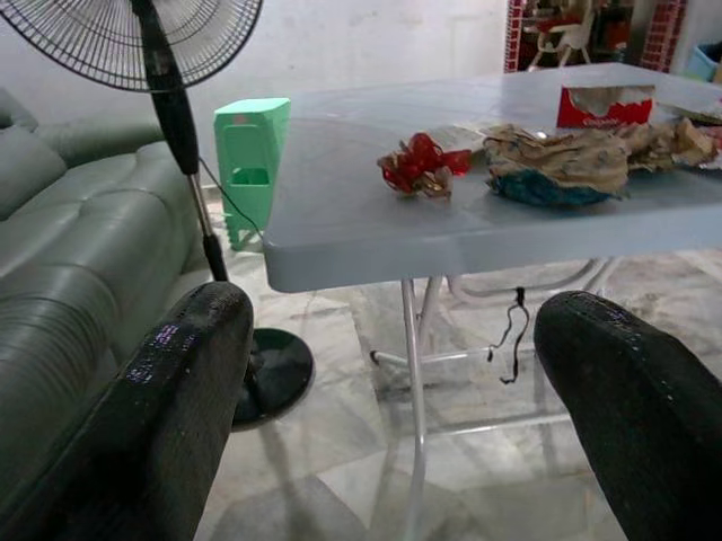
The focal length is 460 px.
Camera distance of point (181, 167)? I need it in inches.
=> 36.8 inches
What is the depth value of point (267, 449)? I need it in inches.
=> 41.2 inches
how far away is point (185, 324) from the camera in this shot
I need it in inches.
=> 3.1 inches
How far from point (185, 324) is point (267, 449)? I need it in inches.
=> 42.0 inches
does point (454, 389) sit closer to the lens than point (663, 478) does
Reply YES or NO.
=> NO
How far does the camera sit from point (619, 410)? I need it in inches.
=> 2.9 inches
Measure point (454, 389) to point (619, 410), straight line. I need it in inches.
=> 44.8 inches
